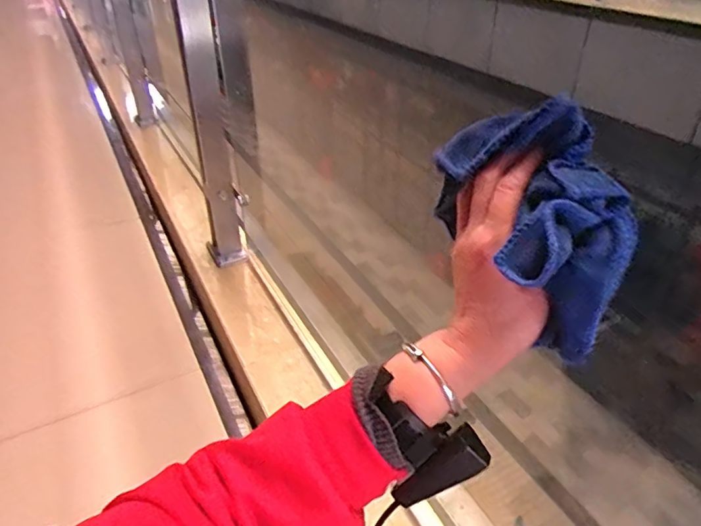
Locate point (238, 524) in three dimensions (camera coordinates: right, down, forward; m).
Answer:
(-0.068, 0.159, 0.309)

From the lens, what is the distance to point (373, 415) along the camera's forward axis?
0.33m

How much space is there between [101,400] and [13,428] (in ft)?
0.53

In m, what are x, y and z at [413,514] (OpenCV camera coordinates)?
(0.092, 0.370, 0.746)

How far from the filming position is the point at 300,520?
31.6 cm

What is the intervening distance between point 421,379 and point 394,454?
51 mm

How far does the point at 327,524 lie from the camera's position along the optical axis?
12.77 inches

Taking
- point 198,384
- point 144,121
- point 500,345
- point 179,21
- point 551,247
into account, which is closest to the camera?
point 551,247

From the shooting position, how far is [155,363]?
44.85 inches

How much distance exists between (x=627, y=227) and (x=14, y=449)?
3.778ft

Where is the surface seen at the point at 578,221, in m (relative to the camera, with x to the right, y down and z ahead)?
(0.132, -0.024, 0.294)

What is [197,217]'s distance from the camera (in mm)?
1423

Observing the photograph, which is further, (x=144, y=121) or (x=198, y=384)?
(x=144, y=121)

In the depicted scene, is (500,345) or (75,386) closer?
(500,345)

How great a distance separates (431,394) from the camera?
337 mm

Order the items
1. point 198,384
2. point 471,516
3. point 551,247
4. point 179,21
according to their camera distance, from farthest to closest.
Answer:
point 198,384, point 179,21, point 471,516, point 551,247

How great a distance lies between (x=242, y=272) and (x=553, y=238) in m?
1.04

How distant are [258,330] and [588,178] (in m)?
0.85

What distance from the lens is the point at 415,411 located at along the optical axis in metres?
0.34

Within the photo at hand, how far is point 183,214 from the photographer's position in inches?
54.82

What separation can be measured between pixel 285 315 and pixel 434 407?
764 millimetres

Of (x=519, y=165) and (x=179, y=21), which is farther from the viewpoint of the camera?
(x=179, y=21)

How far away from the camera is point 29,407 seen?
1047mm
